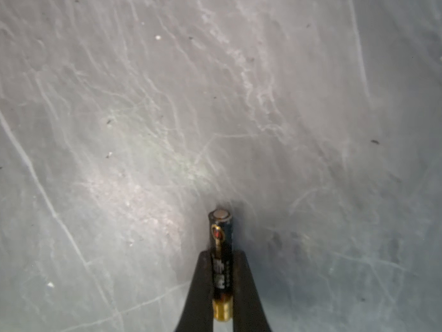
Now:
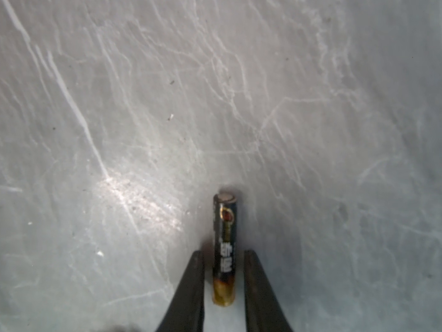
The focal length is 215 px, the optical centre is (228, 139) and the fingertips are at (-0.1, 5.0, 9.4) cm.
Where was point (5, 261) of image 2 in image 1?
out of view
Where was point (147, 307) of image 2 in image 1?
out of view
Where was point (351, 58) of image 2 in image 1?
[275, 95]
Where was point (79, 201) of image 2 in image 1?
[28, 235]
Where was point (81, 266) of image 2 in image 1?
[33, 297]
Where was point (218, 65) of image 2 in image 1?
[150, 105]
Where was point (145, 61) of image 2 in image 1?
[82, 103]
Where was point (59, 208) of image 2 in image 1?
[9, 243]
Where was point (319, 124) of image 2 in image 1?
[249, 158]
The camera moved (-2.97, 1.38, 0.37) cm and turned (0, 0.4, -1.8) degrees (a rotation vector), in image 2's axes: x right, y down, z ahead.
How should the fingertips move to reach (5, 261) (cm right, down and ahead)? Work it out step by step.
Match in image 1: out of view, so can't triangulate
Depth ≈ 10.4 cm
Right of the camera ≈ -10.8 cm
Down from the camera ≈ 5.6 cm
From the fingertips = (right, down, depth) - fingertips = (-10.8, 5.6, 10.4) - (-0.1, 5.0, 9.4) = (-10.7, 0.6, 1.0) cm
If I closed now, would that point be between the fingertips? no
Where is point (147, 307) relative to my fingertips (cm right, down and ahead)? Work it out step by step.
Match in image 1: out of view, so can't triangulate
Depth ≈ 10.3 cm
Right of the camera ≈ -3.8 cm
Down from the camera ≈ 7.6 cm
From the fingertips = (right, down, depth) - fingertips = (-3.8, 7.6, 10.3) - (-0.1, 5.0, 9.4) = (-3.7, 2.6, 0.9) cm
If I closed now, would that point be between the fingertips? no
